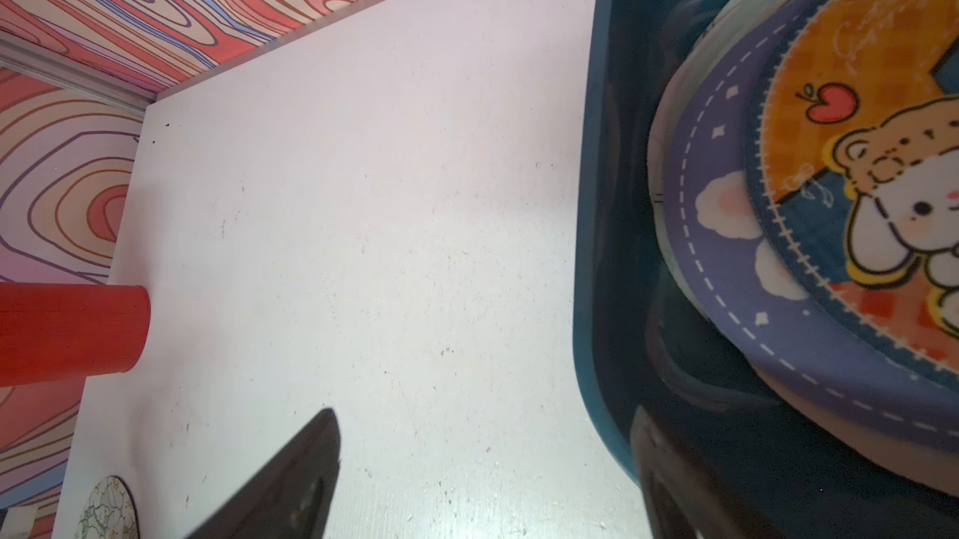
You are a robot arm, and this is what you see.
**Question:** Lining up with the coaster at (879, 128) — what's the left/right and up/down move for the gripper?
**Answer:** 14.8 centimetres right, 5.8 centimetres up

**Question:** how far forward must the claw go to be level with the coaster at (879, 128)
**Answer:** 7.5 centimetres

